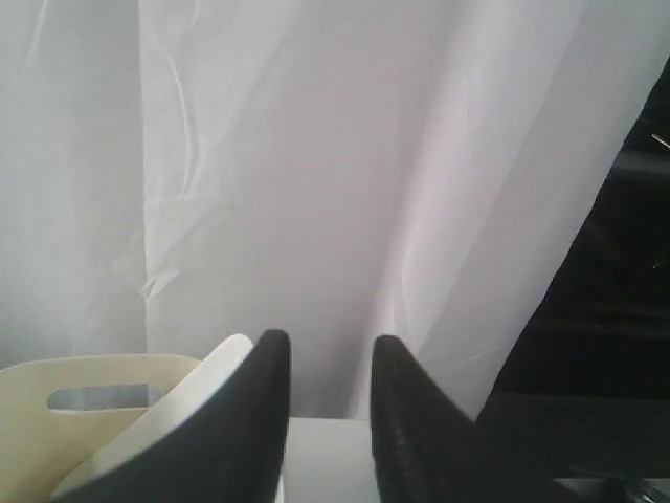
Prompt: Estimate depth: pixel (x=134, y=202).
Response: About 17.1 inches from the camera.

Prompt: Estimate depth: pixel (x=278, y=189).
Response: About 17.6 inches from the camera.

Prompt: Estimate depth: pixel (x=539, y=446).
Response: About 49.3 inches from the camera.

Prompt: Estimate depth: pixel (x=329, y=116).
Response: About 16.6 inches from the camera.

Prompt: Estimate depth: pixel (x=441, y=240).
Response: About 18.9 inches from the camera.

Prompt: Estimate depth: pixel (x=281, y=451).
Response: About 4.1 inches from the camera.

